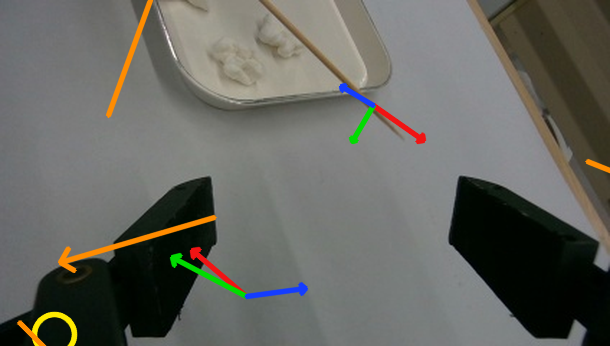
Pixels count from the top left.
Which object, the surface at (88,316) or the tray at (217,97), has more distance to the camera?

I think the tray at (217,97).

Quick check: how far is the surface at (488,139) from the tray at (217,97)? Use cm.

It comes to 25.6 cm.

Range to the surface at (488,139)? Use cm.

That's 28.9 cm.

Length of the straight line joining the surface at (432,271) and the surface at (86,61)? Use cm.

Close to 21.8 cm.

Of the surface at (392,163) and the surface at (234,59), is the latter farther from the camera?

Nope

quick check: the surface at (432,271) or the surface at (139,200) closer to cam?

The surface at (139,200) is closer.

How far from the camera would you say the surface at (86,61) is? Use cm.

13.9 cm, roughly.

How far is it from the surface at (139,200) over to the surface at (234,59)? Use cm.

It's about 8.4 cm.

